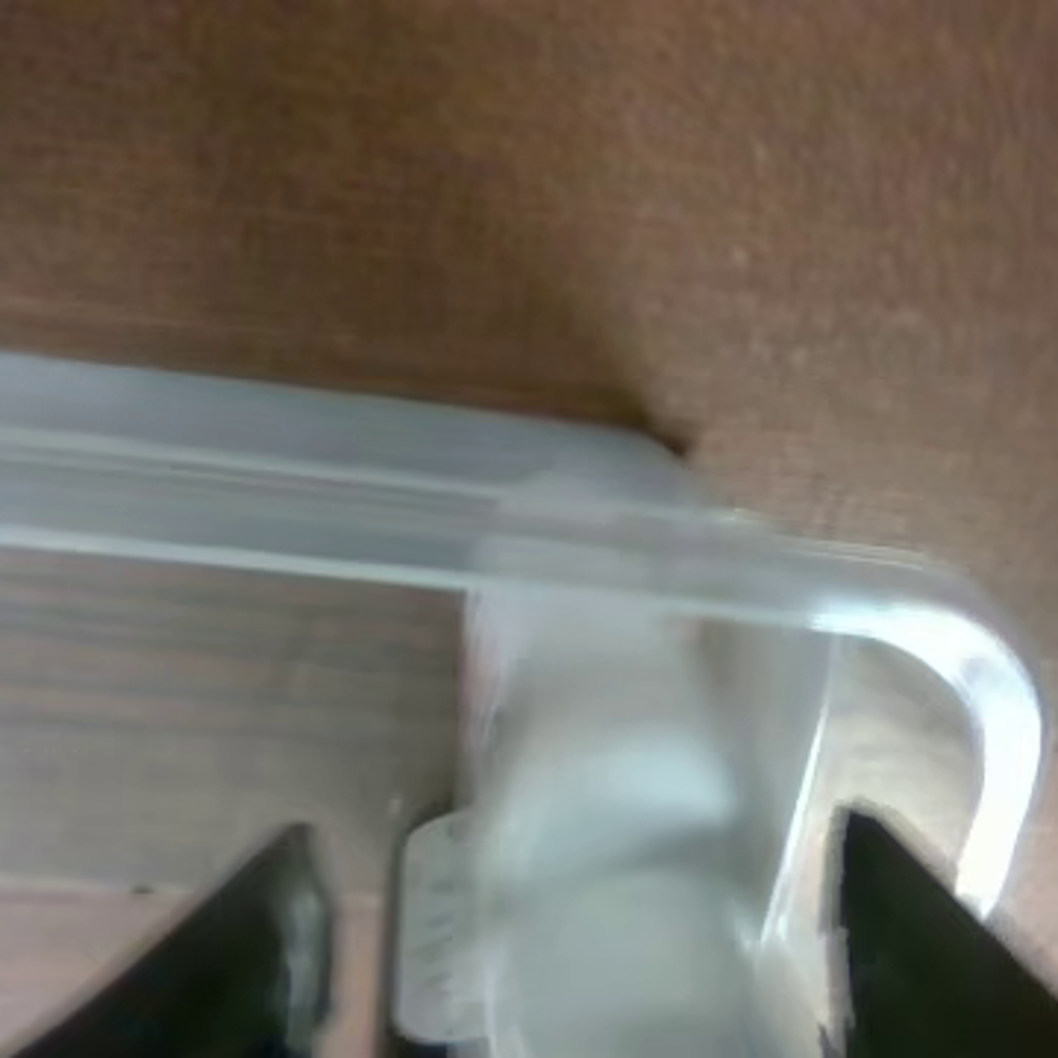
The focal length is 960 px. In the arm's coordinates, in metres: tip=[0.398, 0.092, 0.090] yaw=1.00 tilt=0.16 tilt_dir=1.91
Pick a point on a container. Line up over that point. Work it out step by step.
Container: pixel (66, 618)
Going straight down, the gripper lands at: (491, 557)
Error right in the image ≈ -0.083 m
Error up in the image ≈ -0.010 m
Image right, in the arm's axes = (cos(yaw), sin(yaw)) = (cos(1.00), sin(1.00)) = (0.540, 0.841)
Image up, in the arm's axes = (-sin(yaw), cos(yaw)) = (-0.841, 0.540)
Move = error right × image right + error up × image up = -0.083 × (0.540, 0.841) + (-0.010) × (-0.841, 0.540) = (-0.036, -0.075) m
Goal = tip + move = (0.398, 0.092) + (-0.036, -0.075) = (0.362, 0.017) m
Distance to move = √((-0.036)² + (-0.075)²) = 0.083 m
Lined up already (within 0.02 m)? 0.083 ≥ 0.02, so no
